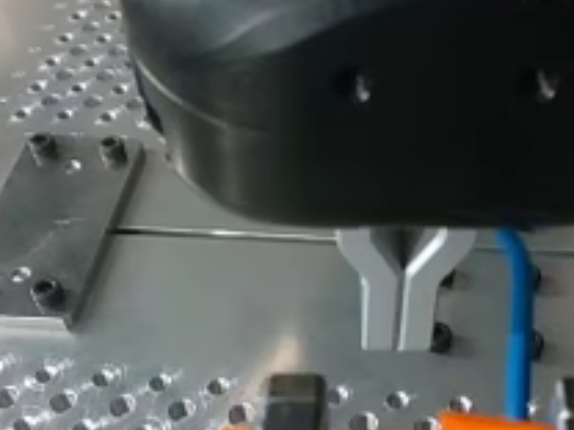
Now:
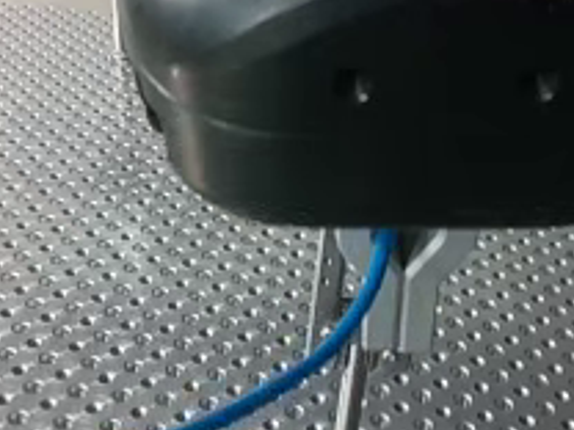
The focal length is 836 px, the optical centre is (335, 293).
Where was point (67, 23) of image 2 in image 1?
out of view
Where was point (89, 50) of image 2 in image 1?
out of view
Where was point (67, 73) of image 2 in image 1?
out of view
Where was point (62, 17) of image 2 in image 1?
out of view
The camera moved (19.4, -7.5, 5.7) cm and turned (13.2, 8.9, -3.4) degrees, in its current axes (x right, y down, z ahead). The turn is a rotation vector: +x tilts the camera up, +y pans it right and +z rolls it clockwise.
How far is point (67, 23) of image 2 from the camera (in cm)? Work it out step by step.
Match in image 1: out of view, so can't triangulate
Estimated depth ≈ 75.5 cm
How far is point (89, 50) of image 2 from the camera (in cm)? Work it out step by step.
Match in image 1: out of view, so can't triangulate
Estimated depth ≈ 70.9 cm
